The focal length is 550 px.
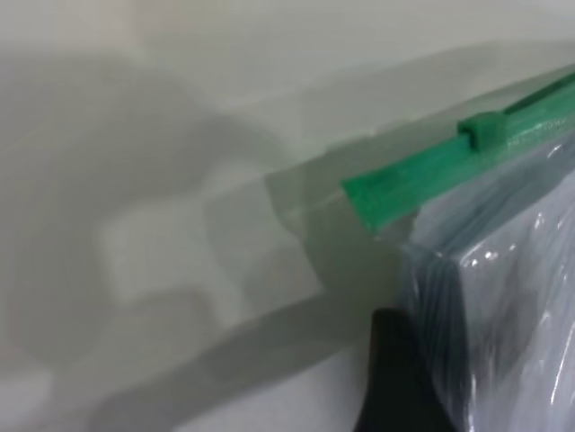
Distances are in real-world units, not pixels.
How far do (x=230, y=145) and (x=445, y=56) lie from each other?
79 mm

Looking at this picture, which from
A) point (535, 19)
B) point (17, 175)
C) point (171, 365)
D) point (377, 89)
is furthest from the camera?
point (535, 19)

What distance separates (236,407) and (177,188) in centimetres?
5.8

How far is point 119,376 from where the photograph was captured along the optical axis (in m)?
0.124

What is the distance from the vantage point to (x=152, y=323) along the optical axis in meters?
0.127

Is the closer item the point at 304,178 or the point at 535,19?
the point at 304,178

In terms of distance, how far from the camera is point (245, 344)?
140mm

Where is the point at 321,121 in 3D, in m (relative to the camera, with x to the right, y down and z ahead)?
(0.007, -0.027, 0.146)

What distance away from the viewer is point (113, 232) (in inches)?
4.76

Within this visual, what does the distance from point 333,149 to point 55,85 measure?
0.231ft

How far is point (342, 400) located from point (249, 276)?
0.045m

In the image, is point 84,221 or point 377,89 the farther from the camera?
point 377,89

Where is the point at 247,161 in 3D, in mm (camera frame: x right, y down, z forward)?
(-11, -15, 134)

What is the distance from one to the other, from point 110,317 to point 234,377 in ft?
0.118

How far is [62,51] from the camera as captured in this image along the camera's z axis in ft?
0.365

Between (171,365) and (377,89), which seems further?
(377,89)

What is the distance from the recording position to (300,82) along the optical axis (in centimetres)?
14.2

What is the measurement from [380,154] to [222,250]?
0.055 m

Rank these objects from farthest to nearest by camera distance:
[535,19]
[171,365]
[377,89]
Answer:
1. [535,19]
2. [377,89]
3. [171,365]

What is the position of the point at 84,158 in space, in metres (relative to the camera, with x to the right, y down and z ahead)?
(-0.043, -0.013, 0.114)

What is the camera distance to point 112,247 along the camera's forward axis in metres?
0.121

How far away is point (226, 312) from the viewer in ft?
0.450

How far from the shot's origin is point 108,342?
0.122 meters
